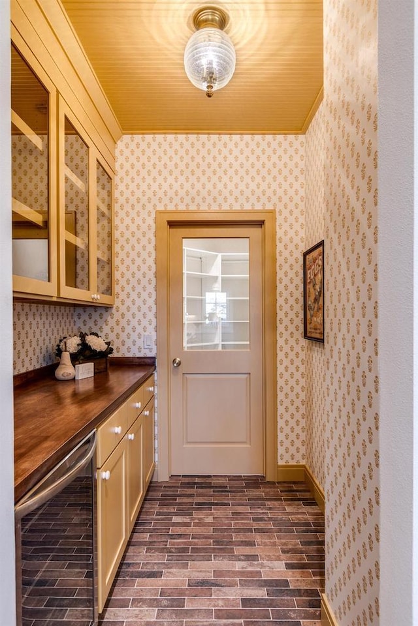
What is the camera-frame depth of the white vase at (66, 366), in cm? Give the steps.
Edge pixels: (64, 351), (64, 381)
Real span across the view ≈ 18.5 cm
Apparent span = 381 - 351 = 30 px
Focal length ≈ 340 px
Distance = focal length · real span / apparent span = 340 · 18.5 / 30 = 209.7 cm
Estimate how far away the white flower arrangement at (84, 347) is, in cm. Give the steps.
Edge pixels: (55, 351), (110, 343)
Real span across the view ≈ 38.0 cm
Apparent span = √((110 - 55)² + (351 - 343)²) = 56 px
Distance = focal length · real span / apparent span = 340 · 38.0 / 56 = 230.7 cm
